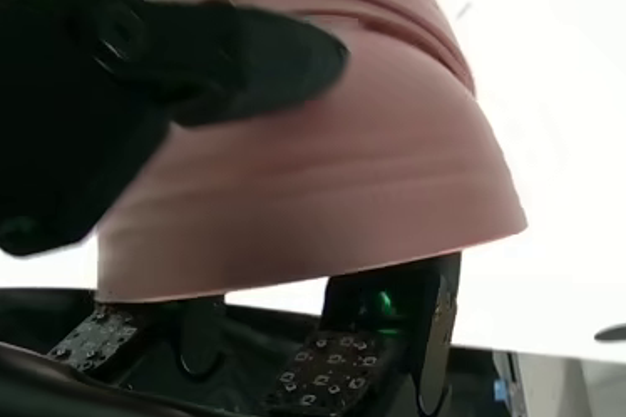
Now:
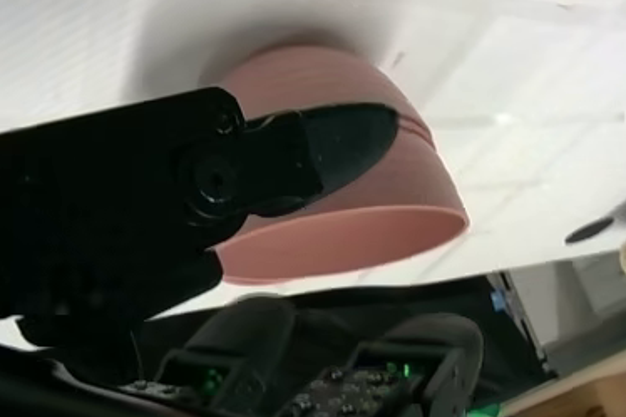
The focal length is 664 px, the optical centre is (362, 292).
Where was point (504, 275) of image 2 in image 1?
[512, 362]
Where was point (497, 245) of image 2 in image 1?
[518, 316]
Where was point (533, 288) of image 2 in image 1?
[537, 389]
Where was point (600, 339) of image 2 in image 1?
out of view
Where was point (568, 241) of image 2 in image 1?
[597, 338]
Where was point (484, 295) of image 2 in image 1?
[487, 380]
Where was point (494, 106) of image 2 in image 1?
[562, 131]
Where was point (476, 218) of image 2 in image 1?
[502, 278]
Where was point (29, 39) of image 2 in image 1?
out of view
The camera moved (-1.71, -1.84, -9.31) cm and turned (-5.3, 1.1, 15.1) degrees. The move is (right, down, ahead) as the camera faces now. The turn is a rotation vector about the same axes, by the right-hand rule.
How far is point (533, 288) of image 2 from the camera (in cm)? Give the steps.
Match in image 1: (537, 389)
Lens distortion: small
Corrected for the turn = (537, 389) rotated by (5.3, -1.1, -15.1) degrees = (534, 281)
Shift in y = 281 - 288 = -7 px, too small to triangulate
Depth ≈ 214.1 cm
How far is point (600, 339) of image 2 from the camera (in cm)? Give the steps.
Match in image 1: out of view, so can't triangulate
Depth ≈ 209.5 cm
